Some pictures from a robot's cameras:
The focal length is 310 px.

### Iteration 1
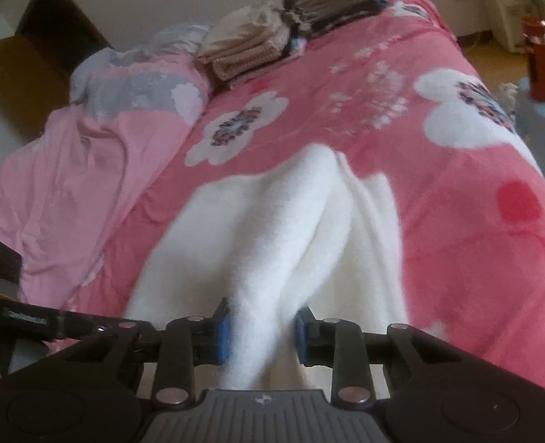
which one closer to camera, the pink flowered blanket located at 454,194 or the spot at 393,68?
pink flowered blanket located at 454,194
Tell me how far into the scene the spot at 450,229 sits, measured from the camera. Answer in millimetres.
206
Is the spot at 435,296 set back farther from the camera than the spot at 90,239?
no
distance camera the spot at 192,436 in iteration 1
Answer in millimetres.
45

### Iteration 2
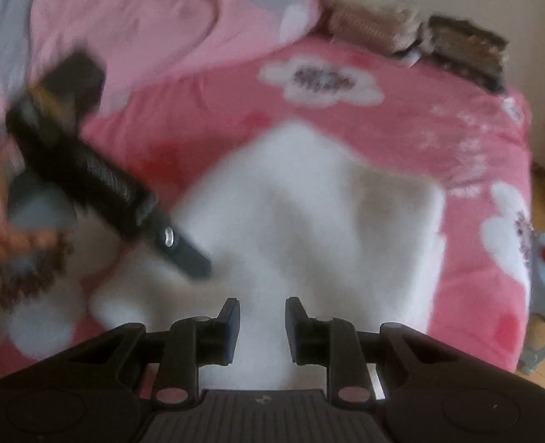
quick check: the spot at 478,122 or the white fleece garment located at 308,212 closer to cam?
white fleece garment located at 308,212
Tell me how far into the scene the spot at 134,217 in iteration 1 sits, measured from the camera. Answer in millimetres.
599
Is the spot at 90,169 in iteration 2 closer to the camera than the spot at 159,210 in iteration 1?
yes
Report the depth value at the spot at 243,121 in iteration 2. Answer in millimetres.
467
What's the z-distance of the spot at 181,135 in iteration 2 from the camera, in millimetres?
434
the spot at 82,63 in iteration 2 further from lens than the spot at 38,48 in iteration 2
no
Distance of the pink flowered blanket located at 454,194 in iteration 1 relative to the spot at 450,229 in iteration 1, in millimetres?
35
